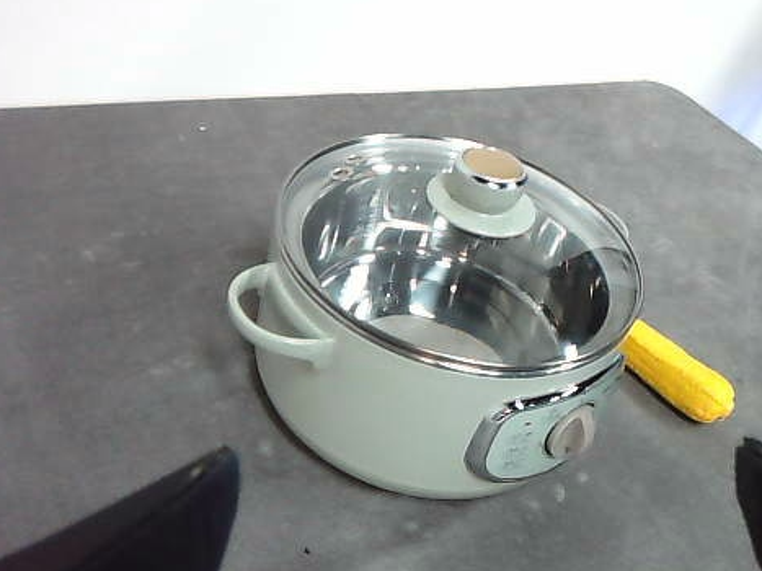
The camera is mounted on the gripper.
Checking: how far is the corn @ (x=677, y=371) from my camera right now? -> 59.6 centimeters
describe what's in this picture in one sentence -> a pale green electric pot with a glass lid sits on a dark grey table, with a long yellow object partly hidden behind it and dark gripper fingers at the edges.
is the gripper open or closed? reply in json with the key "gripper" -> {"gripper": "open"}
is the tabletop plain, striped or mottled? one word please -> mottled
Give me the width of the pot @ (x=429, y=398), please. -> 21.6 centimeters
